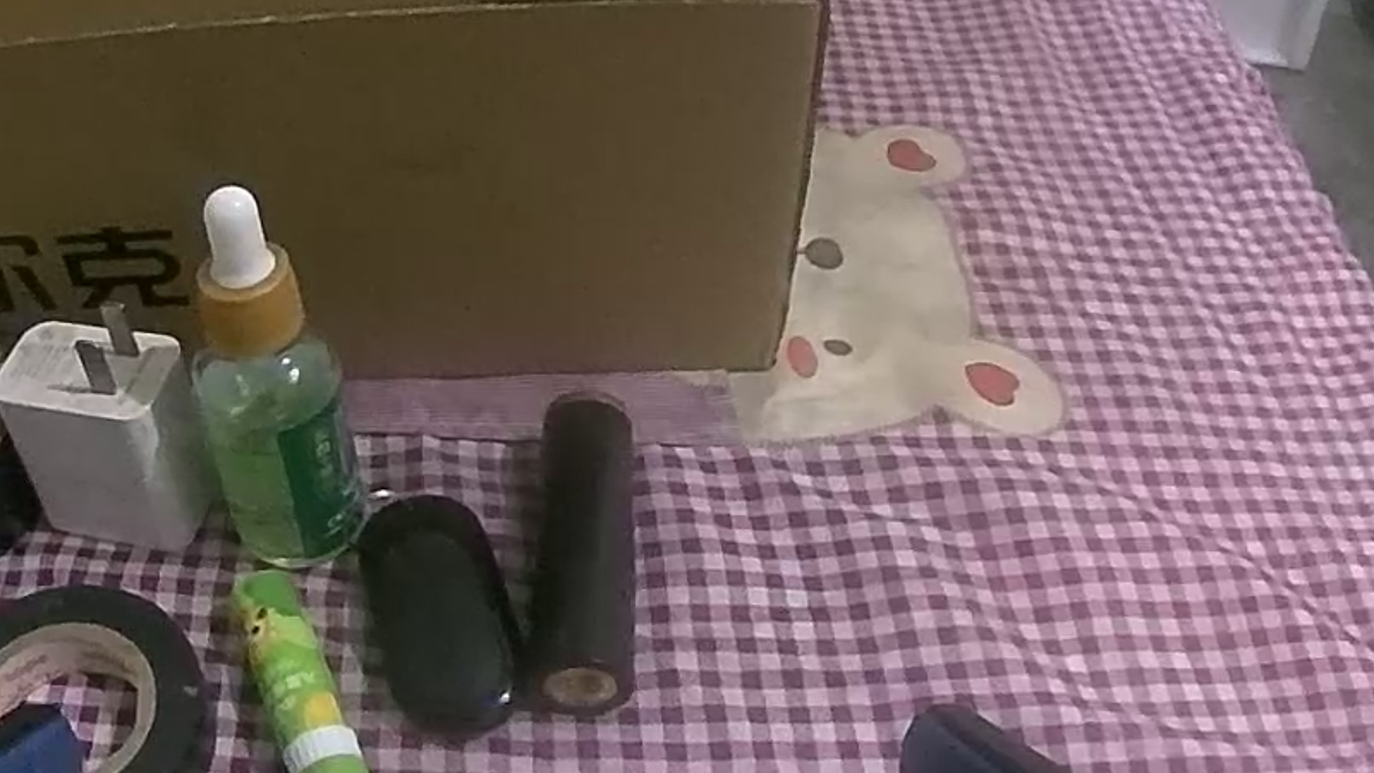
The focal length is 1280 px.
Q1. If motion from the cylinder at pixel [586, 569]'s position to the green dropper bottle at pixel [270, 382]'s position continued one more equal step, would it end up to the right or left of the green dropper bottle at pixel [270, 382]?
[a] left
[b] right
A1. [a]

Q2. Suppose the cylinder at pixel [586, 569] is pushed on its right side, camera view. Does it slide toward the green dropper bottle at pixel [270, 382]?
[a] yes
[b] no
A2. [a]

